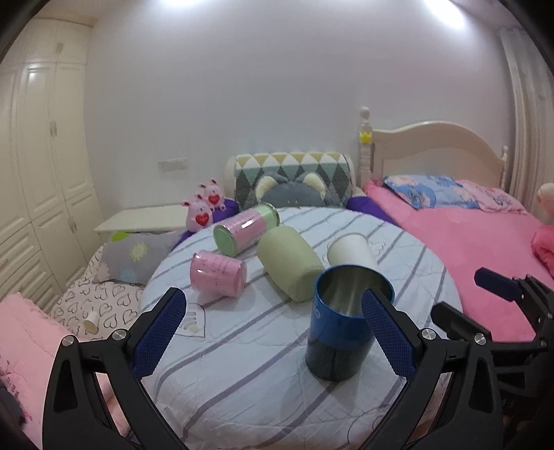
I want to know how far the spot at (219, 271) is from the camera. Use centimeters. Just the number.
27.7
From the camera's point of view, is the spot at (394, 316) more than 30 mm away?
Yes.
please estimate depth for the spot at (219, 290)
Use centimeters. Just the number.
28.0
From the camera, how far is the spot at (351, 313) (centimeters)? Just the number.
17.6
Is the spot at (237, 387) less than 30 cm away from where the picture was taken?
Yes.
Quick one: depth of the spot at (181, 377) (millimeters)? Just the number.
177
